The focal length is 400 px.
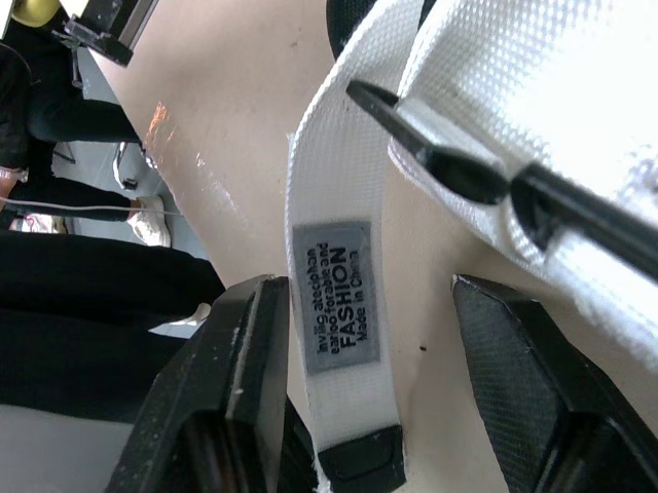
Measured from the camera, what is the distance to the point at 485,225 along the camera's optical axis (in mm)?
66

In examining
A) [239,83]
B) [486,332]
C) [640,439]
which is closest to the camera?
[640,439]

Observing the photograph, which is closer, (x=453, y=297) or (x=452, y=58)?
(x=452, y=58)

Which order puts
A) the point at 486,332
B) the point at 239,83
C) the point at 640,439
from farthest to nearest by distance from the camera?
the point at 239,83, the point at 486,332, the point at 640,439

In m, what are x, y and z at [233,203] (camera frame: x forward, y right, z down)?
(0.150, -0.036, -0.016)

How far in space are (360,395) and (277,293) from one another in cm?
4.1

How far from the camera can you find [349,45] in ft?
0.26

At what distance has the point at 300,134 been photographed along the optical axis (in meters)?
0.08

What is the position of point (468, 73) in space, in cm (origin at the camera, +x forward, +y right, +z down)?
(6.7, 2.3, -2.9)

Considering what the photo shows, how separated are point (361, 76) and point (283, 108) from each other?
6.2 cm

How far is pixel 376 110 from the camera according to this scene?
0.07 meters

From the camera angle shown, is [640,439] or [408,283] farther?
[408,283]

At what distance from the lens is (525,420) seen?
0.07 meters

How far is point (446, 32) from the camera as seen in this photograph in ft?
0.22

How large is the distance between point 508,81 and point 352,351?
0.230 ft

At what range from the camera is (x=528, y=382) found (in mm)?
65

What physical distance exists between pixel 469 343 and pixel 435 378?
12 mm

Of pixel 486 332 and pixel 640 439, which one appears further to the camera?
pixel 486 332

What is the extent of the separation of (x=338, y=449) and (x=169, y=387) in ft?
0.19

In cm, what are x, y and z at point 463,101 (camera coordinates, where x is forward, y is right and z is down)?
(6.8, 2.2, -2.5)

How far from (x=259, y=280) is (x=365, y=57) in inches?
2.00

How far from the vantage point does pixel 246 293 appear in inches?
3.24

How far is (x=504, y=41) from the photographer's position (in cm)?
6.2
